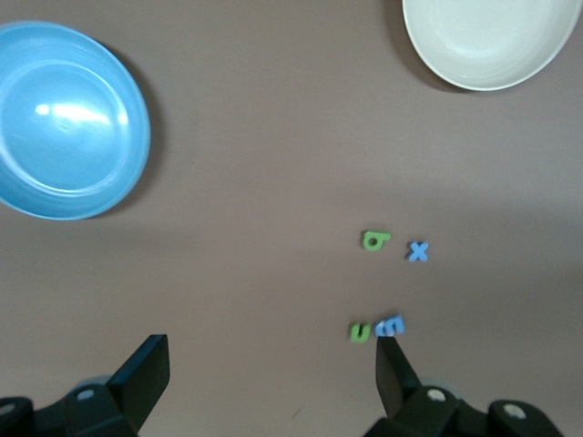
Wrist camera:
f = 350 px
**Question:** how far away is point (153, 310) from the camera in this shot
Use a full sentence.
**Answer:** Point (153, 310) lies at roughly 17.3 inches from the camera.

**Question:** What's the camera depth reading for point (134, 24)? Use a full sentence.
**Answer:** Point (134, 24) sits 14.7 inches from the camera.

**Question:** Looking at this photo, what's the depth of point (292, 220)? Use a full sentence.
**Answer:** Seen from the camera, point (292, 220) lies at a depth of 17.0 inches.

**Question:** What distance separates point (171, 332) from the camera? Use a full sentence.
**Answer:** The camera is separated from point (171, 332) by 17.6 inches.

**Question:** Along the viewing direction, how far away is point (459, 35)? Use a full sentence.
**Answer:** The depth of point (459, 35) is 15.4 inches.

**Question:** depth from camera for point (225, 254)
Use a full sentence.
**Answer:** The camera sees point (225, 254) at a depth of 17.0 inches.

